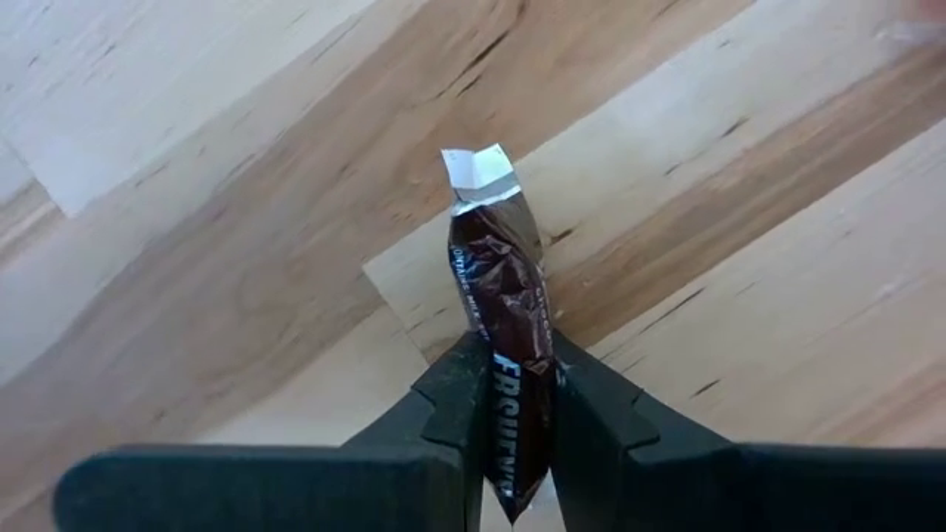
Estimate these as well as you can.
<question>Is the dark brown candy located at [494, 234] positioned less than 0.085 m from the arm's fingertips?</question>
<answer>Yep</answer>
